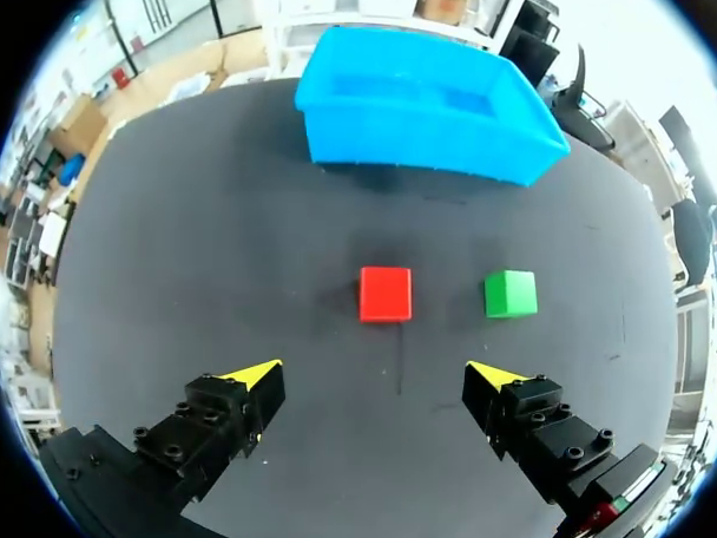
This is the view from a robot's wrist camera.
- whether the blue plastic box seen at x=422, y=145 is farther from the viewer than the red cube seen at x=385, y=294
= yes
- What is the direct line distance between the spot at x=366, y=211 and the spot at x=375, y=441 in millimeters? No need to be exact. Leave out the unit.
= 170
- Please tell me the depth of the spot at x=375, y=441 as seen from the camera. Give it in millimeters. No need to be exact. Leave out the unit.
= 142
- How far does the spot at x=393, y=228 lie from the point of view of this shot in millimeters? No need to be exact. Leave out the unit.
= 185
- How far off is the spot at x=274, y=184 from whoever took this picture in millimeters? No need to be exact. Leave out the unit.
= 193
